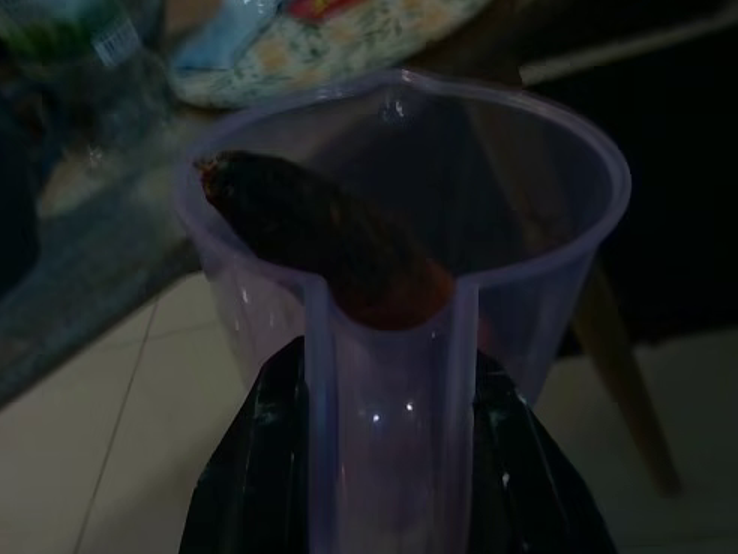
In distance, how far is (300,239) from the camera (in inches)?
4.00

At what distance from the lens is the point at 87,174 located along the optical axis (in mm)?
312

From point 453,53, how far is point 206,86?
0.14 metres

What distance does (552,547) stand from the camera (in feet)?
0.21

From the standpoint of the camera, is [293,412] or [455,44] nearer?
[293,412]

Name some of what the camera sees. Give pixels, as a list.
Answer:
- sausage (323,243)

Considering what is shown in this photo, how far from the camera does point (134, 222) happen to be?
10.96 inches

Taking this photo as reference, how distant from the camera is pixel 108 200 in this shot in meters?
0.29

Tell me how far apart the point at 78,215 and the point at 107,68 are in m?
0.08

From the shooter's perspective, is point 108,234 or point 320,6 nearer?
point 108,234

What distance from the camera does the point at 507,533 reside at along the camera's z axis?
0.07 meters

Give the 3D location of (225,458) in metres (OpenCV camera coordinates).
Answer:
(-0.017, 0.022, 0.072)

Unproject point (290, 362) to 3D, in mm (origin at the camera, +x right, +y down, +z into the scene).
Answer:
(-11, 12, 85)

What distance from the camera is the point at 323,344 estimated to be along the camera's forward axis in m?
0.09

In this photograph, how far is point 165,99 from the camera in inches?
13.74

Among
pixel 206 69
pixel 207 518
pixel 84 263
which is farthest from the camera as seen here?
pixel 206 69

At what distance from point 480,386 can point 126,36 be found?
0.961 ft
